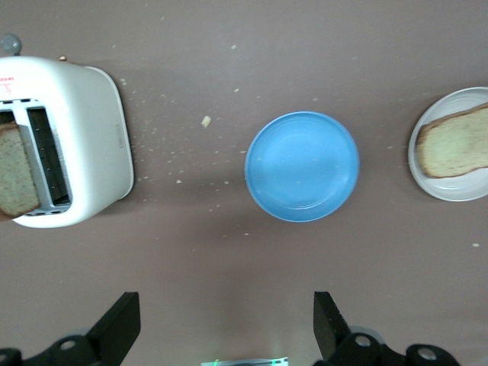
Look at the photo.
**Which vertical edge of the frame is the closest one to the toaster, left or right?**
Left.

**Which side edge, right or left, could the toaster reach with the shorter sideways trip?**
Left.

